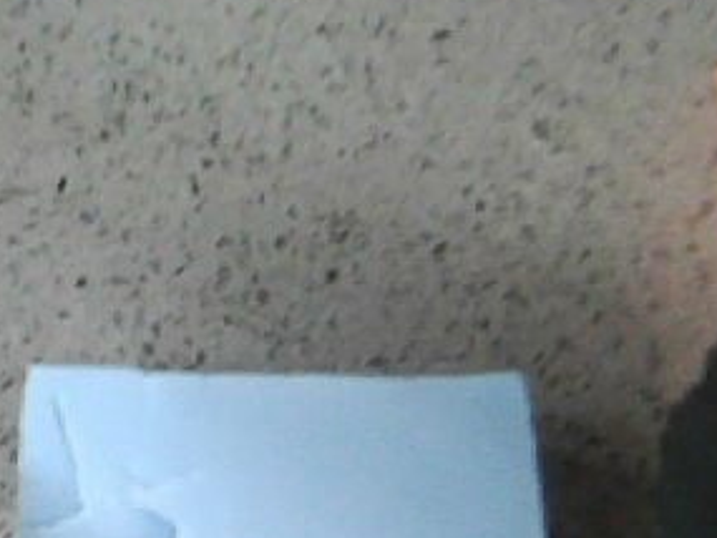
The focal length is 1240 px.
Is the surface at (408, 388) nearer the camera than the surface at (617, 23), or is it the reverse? The surface at (408, 388)
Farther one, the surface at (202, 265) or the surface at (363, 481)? The surface at (202, 265)
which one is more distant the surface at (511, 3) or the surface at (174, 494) The surface at (511, 3)
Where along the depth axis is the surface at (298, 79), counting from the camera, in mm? About 219 millimeters
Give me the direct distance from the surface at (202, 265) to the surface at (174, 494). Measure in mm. About 71 millimeters
